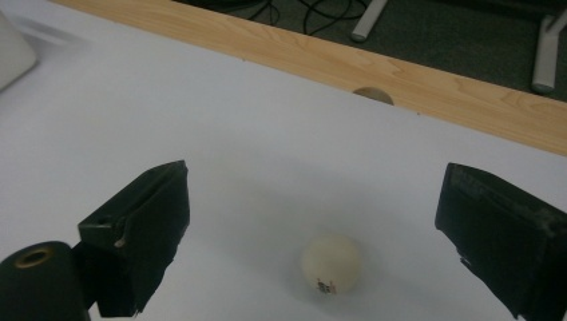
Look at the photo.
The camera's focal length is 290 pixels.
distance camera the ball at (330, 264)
7.3in
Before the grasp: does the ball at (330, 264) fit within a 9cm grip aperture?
Yes
